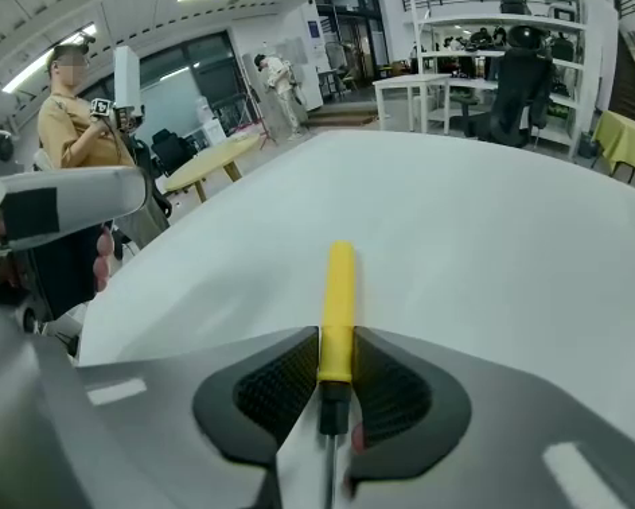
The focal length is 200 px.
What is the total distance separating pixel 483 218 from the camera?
0.148 metres

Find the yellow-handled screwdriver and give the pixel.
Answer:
(337,291)

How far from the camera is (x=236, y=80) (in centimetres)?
316.8

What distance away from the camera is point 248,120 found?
3.715 meters

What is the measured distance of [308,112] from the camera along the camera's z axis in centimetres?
393.0

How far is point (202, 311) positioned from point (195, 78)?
4.825 metres

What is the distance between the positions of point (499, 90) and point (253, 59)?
13.607 ft

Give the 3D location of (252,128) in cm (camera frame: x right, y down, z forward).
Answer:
(-134.1, -244.1, 349.1)

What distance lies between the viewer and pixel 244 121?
369.2cm

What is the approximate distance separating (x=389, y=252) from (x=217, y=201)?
0.959 ft

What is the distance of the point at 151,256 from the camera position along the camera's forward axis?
271mm

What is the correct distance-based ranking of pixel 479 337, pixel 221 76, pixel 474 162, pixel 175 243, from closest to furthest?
pixel 479 337 → pixel 474 162 → pixel 175 243 → pixel 221 76

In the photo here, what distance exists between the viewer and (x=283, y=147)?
3.084 metres

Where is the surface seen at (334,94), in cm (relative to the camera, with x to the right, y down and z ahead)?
(35.0, -398.5, 416.8)

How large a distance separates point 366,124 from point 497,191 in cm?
346.7

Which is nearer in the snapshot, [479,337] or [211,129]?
[479,337]

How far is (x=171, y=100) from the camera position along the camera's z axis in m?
2.739

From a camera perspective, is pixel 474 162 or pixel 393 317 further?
pixel 474 162
